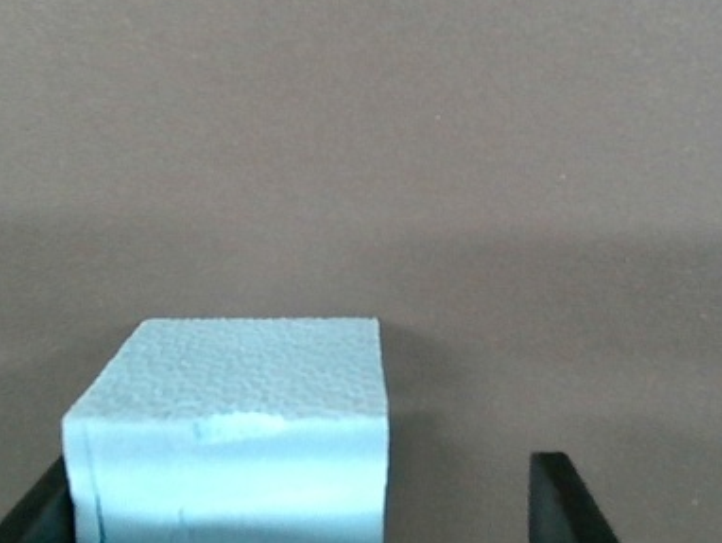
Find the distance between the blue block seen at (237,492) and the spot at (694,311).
125mm.
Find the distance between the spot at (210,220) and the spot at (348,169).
35mm.
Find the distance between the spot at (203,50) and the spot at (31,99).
42mm.
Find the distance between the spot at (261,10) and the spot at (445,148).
54mm.
